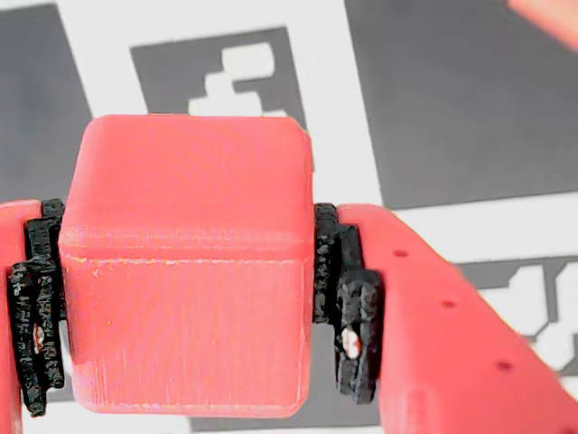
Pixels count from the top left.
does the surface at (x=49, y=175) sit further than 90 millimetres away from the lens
yes

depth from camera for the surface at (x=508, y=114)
152 millimetres

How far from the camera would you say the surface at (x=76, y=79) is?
162 millimetres

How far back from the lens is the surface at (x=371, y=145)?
161 millimetres

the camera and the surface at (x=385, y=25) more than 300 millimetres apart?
no

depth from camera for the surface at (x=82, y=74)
161 millimetres

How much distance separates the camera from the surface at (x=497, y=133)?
155 millimetres

